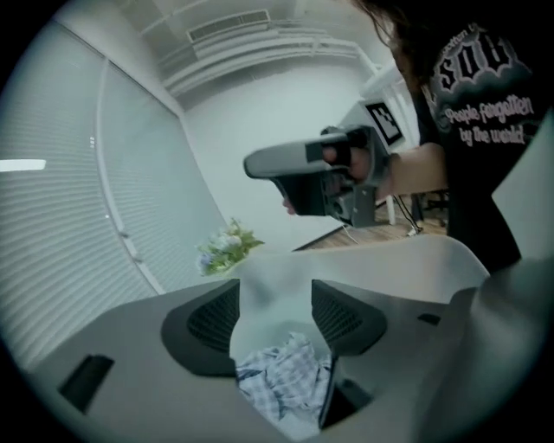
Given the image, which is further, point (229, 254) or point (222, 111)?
point (222, 111)

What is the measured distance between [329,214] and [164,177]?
0.967 meters

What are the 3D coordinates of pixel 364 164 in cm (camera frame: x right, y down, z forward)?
(9.7, -5.9, 12.1)

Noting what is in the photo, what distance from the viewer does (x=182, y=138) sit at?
3.507 feet

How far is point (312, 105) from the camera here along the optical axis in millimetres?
1397

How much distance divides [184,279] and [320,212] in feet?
2.247

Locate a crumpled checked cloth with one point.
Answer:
(282,380)

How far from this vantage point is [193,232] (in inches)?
30.51

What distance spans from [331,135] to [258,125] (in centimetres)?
168.0

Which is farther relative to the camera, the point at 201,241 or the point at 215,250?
the point at 201,241

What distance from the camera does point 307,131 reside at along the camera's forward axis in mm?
1434

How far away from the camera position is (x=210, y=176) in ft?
4.424

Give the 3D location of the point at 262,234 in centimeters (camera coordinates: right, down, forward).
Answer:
(-15.7, 17.9, 151.4)

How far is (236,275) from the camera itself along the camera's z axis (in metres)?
0.270

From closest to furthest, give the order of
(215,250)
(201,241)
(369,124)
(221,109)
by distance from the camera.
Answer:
(369,124) < (215,250) < (201,241) < (221,109)

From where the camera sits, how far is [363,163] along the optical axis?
0.396 feet

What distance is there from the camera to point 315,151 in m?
0.109

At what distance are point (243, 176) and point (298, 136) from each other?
82.9cm
